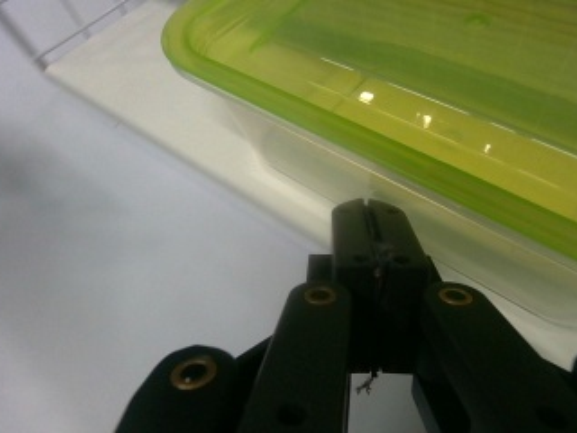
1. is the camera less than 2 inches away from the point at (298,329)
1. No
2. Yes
1
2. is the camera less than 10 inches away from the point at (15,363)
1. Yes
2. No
1
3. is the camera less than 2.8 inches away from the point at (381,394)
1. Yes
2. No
2
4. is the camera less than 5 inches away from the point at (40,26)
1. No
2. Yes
1
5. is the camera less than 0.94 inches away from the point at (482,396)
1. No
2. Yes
1
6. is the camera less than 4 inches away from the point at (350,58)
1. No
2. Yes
1
